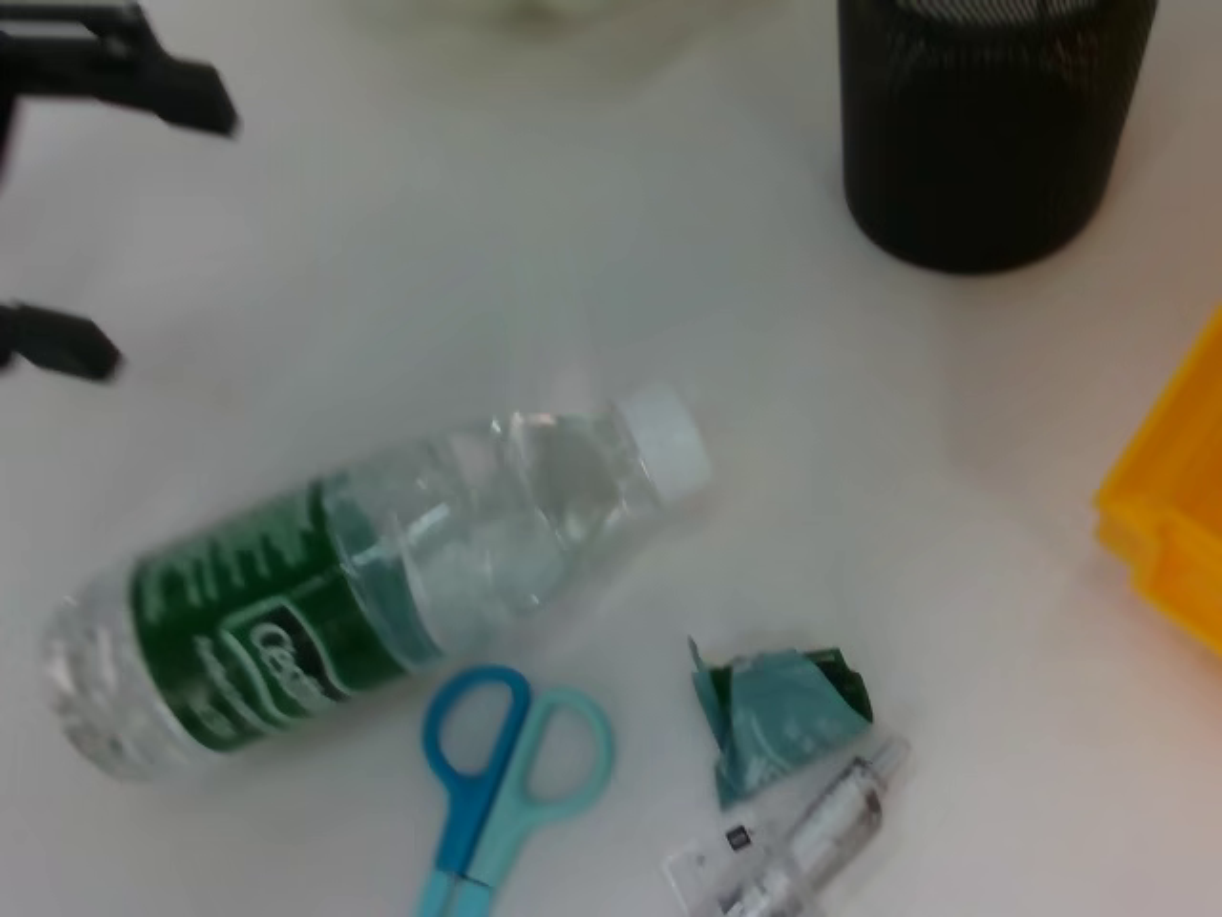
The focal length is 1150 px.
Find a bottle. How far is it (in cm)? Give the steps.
Pixel: (384, 568)
Edges: (56, 710), (698, 433)
Apparent span = √((698 − 56)² + (710 − 433)²) = 699 px
Actual span ≈ 18.0 cm
Distance from the camera = focal length × actual span / apparent span = 1150 × 18.0 / 699 = 29.6 cm
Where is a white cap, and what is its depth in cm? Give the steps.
Pixel: (663, 430)
Edges: (644, 391), (692, 493)
Apparent span = √((692 − 644)² + (493 − 391)²) = 113 px
Actual span ≈ 3.3 cm
Distance from the camera = focal length × actual span / apparent span = 1150 × 3.3 / 113 = 33.6 cm
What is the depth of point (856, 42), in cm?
29.5
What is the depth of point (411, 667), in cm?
30.1
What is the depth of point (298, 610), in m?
0.287
